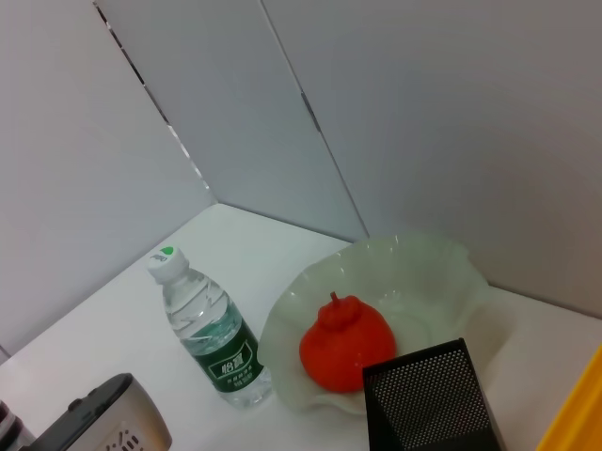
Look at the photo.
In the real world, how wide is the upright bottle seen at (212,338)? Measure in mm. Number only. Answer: 58
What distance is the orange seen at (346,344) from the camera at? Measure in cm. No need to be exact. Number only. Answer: 50
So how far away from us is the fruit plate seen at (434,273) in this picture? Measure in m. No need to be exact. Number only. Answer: 0.55
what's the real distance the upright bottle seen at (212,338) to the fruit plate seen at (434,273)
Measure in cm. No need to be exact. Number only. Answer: 22
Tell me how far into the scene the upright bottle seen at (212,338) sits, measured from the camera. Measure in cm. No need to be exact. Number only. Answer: 51
